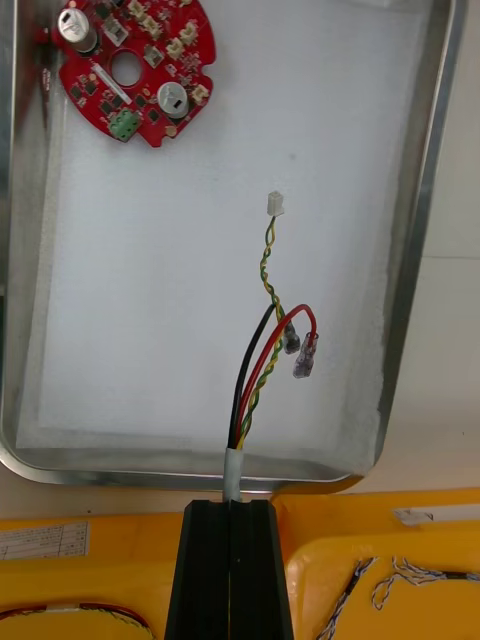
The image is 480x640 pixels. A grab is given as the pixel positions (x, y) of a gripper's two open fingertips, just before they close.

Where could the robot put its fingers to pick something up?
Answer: [[251, 287], [304, 327]]

